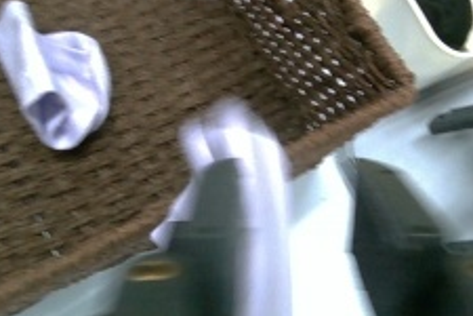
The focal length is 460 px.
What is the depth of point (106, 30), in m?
0.322
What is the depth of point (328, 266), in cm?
31.7
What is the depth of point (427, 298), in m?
0.075
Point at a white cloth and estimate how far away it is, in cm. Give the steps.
Pixel: (57, 93)
Edge pixels: (10, 87), (99, 48)
Size in the image = sqrt((99 - 10)**2 + (87 - 48)**2) = 97 px
Actual size ~ 5.8 cm
Distance from the camera = focal length * actual size / size in the image = 460 * 5.8 / 97 = 27.5 cm
